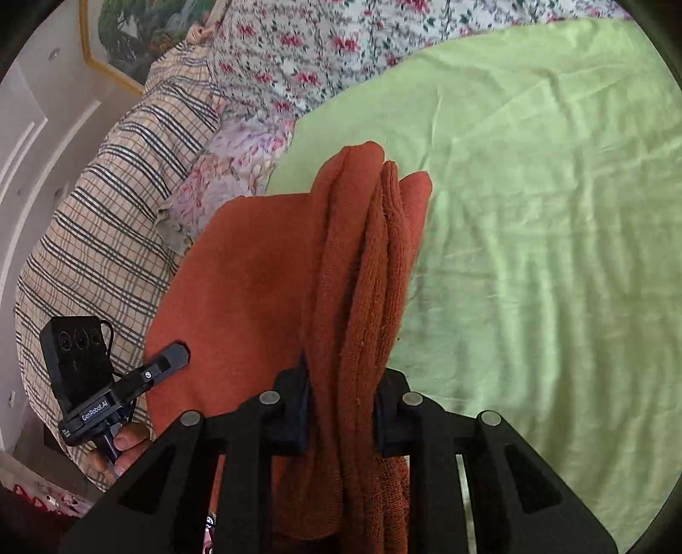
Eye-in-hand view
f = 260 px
**what depth is the spot at pixel (342,310) at
[mm]**
~95 mm

**what depth is the spot at pixel (488,137) at
[mm]**
~185 mm

**what depth is the light green sheet located at (533,213) at
[mm]**
~142 mm

**what depth is the spot at pixel (349,277) at
[mm]**
~99 mm

